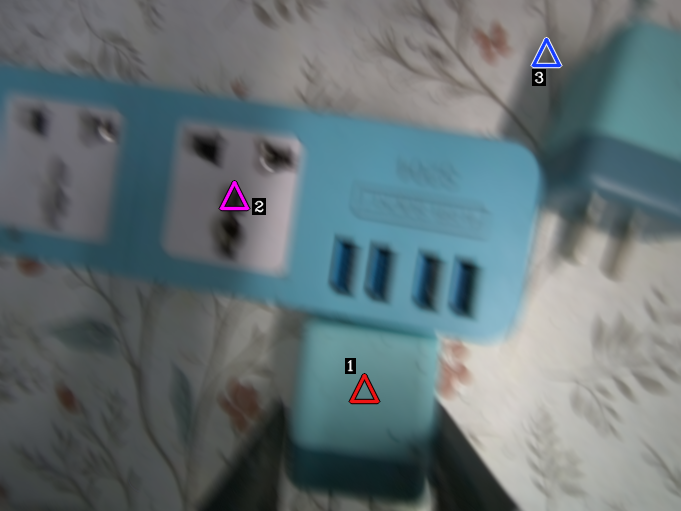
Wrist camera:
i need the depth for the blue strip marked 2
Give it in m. 0.080 metres
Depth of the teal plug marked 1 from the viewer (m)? 0.075 metres
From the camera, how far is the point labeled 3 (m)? 0.097 metres
